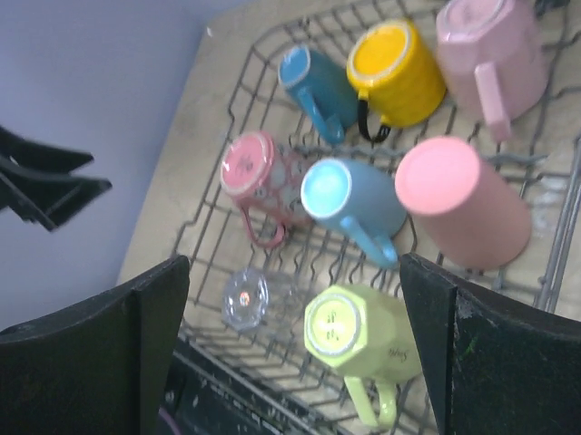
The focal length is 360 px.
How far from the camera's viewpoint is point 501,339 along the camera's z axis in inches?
2.95

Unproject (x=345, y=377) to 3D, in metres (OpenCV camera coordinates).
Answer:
(0.039, 0.124, 0.284)

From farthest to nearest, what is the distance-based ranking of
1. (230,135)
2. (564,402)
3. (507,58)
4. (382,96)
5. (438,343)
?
(230,135) > (382,96) > (507,58) > (438,343) > (564,402)

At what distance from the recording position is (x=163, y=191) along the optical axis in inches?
30.36

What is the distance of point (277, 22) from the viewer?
680mm

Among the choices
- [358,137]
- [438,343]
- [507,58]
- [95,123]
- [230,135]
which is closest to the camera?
[438,343]

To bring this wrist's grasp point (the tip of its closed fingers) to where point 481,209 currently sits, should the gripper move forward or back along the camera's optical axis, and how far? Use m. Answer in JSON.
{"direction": "forward", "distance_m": 0.094}

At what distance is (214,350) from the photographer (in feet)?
1.746

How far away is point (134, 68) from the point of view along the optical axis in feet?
2.647

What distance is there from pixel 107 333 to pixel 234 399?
44.9cm

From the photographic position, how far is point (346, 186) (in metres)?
0.320

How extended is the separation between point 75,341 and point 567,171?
37.9cm

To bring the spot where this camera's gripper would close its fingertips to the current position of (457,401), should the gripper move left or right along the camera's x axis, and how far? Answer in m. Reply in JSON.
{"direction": "right", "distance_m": 0.045}

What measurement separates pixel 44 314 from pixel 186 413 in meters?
0.421

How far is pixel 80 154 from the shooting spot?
49.0cm

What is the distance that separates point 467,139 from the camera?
0.377m

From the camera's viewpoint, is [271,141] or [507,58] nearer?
[507,58]

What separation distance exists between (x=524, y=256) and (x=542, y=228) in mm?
28

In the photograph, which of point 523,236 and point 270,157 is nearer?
point 523,236

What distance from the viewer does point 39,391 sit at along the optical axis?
0.064m

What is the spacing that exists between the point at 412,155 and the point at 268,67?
0.477 m

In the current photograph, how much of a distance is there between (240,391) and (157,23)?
827 mm

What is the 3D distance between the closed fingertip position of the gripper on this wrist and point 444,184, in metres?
0.144

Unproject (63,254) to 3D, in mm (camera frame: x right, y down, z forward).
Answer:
(-487, 67, 736)

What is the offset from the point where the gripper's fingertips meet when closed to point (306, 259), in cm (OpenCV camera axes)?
(1.4, 3.3, 31.8)

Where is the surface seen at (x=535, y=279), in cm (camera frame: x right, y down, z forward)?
(20.7, 5.0, 30.5)

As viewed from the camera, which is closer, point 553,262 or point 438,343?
point 438,343
